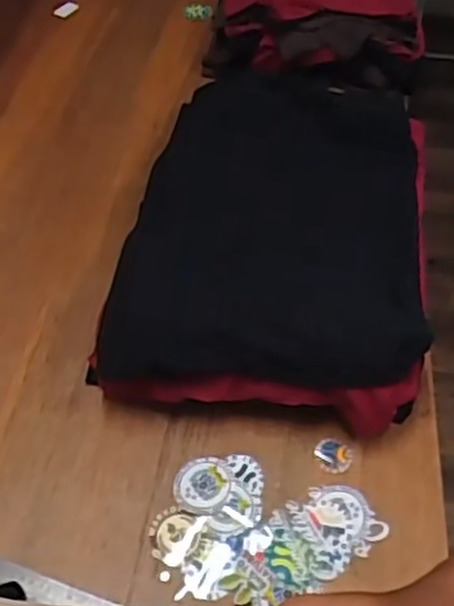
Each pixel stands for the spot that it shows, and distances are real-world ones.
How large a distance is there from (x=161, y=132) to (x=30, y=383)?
455 mm

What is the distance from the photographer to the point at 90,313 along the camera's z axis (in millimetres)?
917

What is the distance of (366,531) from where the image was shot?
2.425 ft

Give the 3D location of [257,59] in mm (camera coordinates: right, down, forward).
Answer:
(49, -397, 1156)

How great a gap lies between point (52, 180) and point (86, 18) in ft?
1.388

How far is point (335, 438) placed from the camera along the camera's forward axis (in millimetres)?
802

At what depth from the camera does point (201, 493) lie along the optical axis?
29.93 inches

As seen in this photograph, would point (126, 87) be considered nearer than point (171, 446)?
No

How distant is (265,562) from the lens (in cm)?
71.8

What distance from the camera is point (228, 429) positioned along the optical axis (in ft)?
2.666

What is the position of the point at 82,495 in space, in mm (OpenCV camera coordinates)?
(-146, 194, 762)

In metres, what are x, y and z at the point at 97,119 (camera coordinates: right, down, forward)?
(-0.202, -0.290, 1.139)

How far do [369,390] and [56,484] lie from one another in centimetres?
33.4

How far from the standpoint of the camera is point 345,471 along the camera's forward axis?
77.6cm

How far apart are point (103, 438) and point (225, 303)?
0.641ft

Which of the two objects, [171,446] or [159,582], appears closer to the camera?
[159,582]

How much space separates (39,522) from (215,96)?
0.632 m

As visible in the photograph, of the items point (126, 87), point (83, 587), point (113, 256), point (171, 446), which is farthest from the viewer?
point (126, 87)

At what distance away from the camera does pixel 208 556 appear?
2.387ft

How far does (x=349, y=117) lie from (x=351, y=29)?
164 millimetres

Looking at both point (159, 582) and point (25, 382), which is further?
point (25, 382)

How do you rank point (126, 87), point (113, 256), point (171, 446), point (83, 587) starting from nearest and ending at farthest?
point (83, 587)
point (171, 446)
point (113, 256)
point (126, 87)

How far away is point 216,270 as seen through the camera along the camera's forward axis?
2.796 ft
